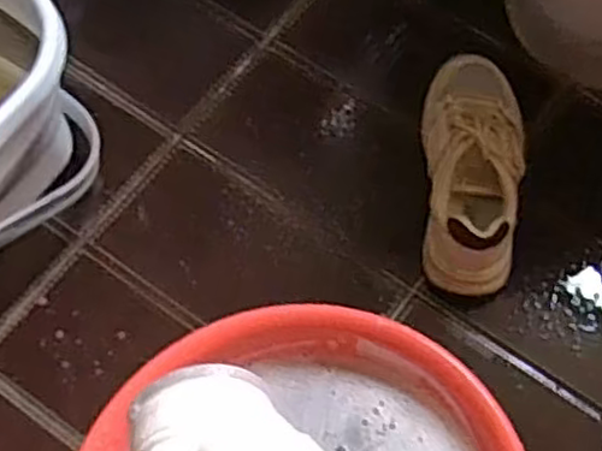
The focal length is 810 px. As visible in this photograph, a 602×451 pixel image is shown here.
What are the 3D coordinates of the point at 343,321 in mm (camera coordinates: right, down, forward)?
(37, 81, 671)

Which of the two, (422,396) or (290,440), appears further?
(422,396)

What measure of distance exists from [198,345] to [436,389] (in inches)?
7.85

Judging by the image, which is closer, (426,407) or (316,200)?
(426,407)

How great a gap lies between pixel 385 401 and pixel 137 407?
0.29 m

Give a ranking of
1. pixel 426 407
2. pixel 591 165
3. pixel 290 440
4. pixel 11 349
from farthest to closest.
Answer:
pixel 591 165 > pixel 11 349 > pixel 426 407 > pixel 290 440

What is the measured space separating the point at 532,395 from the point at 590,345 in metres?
0.09

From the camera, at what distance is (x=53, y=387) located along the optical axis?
0.79 metres

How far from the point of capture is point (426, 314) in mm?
791

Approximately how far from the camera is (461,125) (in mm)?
764

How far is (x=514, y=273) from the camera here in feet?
2.67

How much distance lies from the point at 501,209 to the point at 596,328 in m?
0.17

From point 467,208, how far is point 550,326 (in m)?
0.16

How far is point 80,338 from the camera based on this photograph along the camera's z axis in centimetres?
81.1

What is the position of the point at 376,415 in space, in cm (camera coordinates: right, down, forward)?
(6.5, 16.2, 67.6)

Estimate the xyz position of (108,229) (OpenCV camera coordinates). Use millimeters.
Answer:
(-191, 6, 854)

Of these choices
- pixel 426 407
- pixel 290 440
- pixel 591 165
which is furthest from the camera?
pixel 591 165

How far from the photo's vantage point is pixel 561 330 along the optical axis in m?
0.78

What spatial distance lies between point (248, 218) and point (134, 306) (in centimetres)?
14.4

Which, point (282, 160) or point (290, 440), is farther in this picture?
point (282, 160)

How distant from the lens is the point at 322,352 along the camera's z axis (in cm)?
69.3

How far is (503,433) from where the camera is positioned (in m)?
0.62

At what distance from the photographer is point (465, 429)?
650 mm
